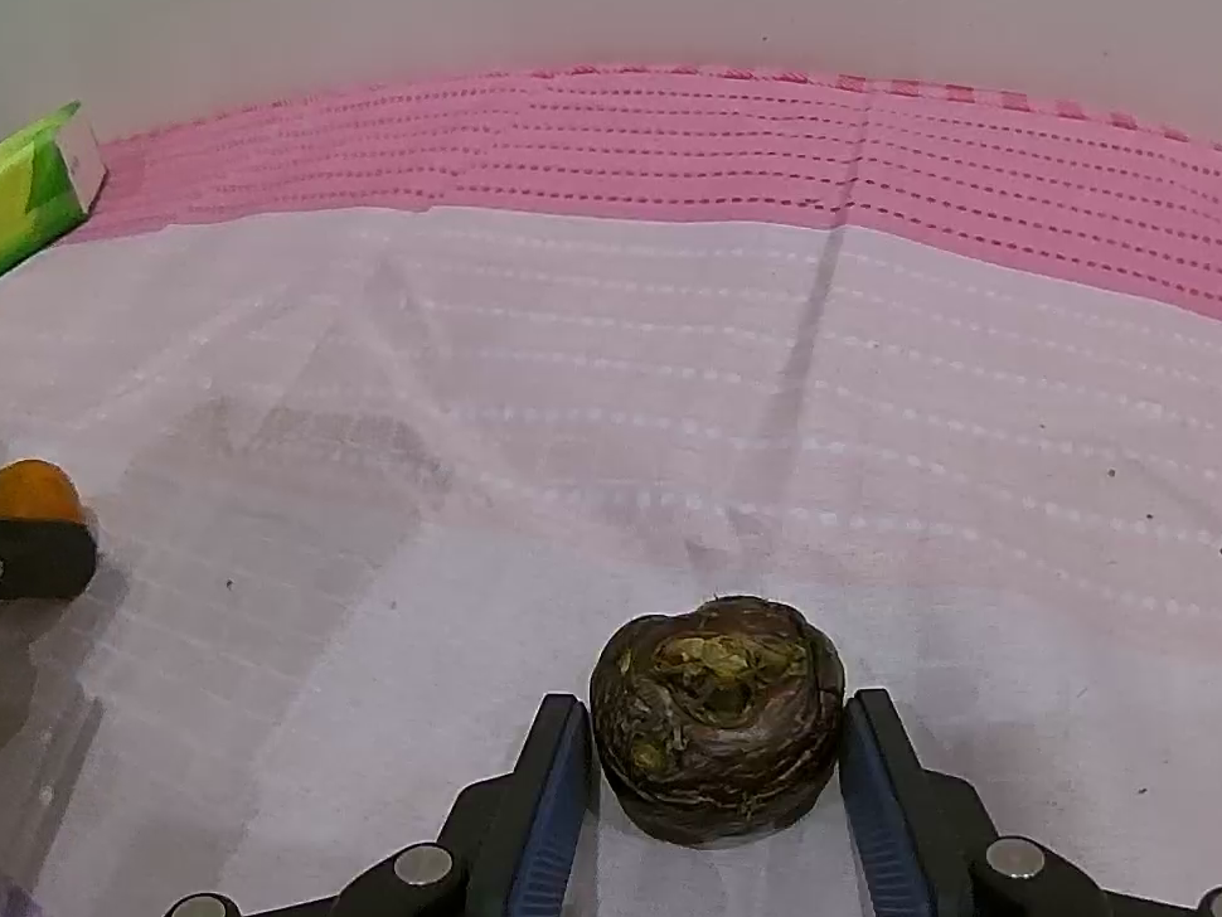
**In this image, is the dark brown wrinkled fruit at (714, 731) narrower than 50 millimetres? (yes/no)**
yes

